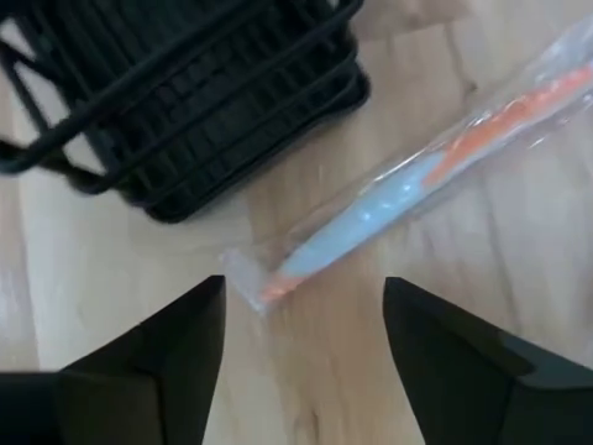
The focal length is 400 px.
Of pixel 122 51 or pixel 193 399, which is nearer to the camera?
pixel 193 399

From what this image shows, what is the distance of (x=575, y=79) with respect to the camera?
13.0cm

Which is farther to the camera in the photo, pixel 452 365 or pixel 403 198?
pixel 403 198

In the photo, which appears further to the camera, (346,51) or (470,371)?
(346,51)

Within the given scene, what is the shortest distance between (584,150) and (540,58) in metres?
0.032

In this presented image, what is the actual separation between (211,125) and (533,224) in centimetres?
10.4

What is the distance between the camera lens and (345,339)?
13.0 cm

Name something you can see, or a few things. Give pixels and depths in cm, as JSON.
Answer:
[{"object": "wrapped toothbrush", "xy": [434, 173], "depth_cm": 13.1}, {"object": "station", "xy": [180, 105], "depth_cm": 12.8}]

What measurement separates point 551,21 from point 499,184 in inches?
2.14

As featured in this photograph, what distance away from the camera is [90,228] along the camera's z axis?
14.2cm

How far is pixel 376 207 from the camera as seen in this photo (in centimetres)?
13.2

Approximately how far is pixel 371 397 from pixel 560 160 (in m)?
0.094

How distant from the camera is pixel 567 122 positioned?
0.129m

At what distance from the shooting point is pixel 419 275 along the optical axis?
0.425ft

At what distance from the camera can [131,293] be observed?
138 millimetres

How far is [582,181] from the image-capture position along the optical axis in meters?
0.127

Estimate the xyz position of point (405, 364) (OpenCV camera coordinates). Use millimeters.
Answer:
(25, 32, 93)

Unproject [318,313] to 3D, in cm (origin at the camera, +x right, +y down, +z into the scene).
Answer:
(0.7, 3.0, 13.2)
